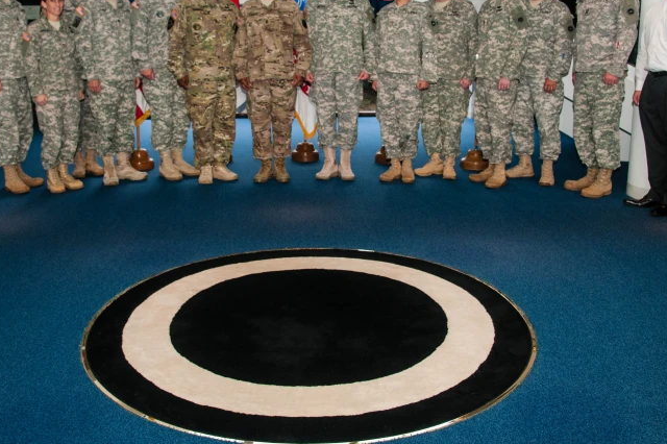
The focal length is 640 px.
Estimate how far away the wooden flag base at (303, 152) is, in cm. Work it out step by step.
Edges: (291, 154), (319, 155)
True span ≈ 25.8 cm
Apparent span = √((319 − 291)² + (155 − 154)²) = 28 px
Distance = focal length × true span / apparent span = 640 × 25.8 / 28 = 589.7 cm
